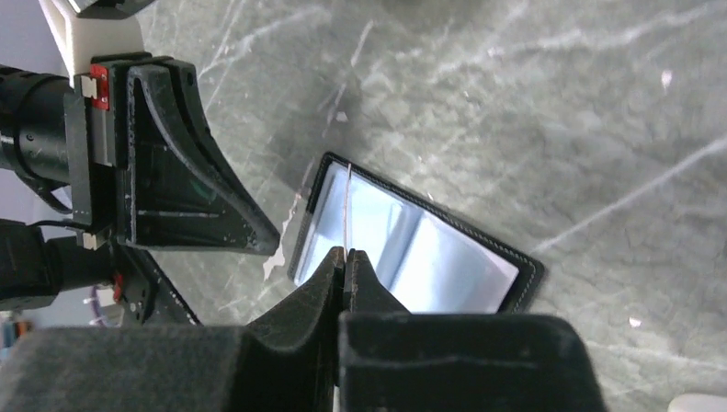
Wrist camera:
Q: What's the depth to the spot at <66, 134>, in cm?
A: Roughly 19.3 centimeters from the viewpoint.
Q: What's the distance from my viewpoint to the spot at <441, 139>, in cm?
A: Close to 23.1 centimeters.
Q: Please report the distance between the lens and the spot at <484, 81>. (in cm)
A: The spot at <484, 81> sits about 21.4 centimeters away.
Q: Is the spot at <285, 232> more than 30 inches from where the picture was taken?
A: no
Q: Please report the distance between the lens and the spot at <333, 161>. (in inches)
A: The camera is 11.0 inches from the spot at <333, 161>.
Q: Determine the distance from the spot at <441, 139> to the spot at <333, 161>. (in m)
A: Close to 0.083 meters.
